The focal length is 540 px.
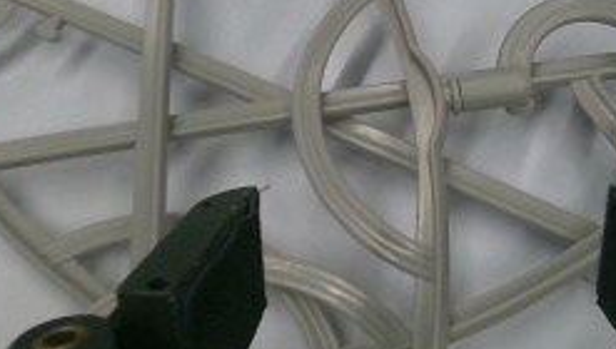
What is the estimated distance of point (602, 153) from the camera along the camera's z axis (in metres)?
0.192

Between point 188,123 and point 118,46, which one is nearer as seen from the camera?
point 188,123

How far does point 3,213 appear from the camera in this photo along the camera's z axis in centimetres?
21.2

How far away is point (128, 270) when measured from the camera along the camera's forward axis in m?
0.199

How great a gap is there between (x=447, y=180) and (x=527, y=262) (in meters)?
0.041

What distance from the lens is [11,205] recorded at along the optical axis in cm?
21.3

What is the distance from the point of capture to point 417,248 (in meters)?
0.170

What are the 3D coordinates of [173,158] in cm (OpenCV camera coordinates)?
(-5.2, -0.6, 22.1)

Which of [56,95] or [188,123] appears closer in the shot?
[188,123]

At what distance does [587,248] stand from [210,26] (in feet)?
0.585

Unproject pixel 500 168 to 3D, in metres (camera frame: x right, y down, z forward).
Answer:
(0.073, -0.002, 0.197)

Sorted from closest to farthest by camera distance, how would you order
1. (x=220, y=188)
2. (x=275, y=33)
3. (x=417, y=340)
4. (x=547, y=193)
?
1. (x=417, y=340)
2. (x=547, y=193)
3. (x=220, y=188)
4. (x=275, y=33)

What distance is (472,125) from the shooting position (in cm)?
20.6

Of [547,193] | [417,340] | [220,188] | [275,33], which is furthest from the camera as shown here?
[275,33]

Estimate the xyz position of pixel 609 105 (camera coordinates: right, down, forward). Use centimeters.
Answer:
(10.5, -2.4, 17.7)

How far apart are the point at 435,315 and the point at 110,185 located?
0.437ft

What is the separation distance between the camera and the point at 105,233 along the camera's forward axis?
20.1cm

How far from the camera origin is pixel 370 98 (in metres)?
0.195

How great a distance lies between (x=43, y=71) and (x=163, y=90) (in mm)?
73

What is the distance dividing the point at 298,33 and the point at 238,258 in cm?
16.5

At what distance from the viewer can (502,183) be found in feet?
0.586

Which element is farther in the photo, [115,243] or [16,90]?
[16,90]

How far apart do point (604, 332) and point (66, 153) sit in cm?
19.8
